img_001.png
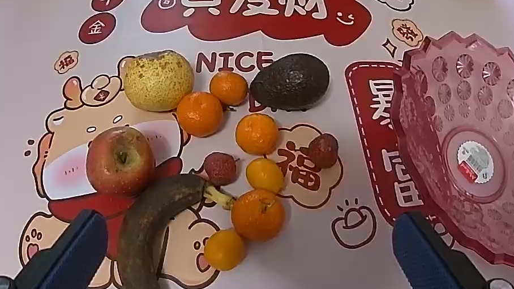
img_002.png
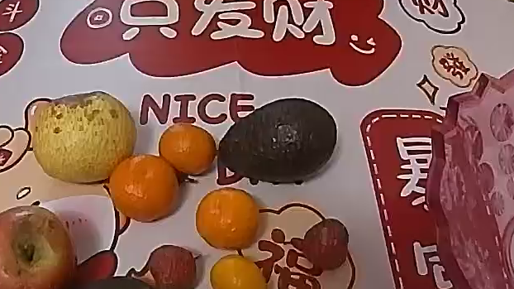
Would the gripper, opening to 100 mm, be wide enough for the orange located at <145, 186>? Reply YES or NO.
YES
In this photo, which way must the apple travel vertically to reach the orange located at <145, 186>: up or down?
Up
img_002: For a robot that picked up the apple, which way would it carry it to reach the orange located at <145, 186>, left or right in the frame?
Right
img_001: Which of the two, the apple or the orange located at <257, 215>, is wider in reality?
The apple
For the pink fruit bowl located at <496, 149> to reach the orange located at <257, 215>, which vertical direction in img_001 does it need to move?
Down
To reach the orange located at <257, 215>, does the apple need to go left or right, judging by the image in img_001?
Right
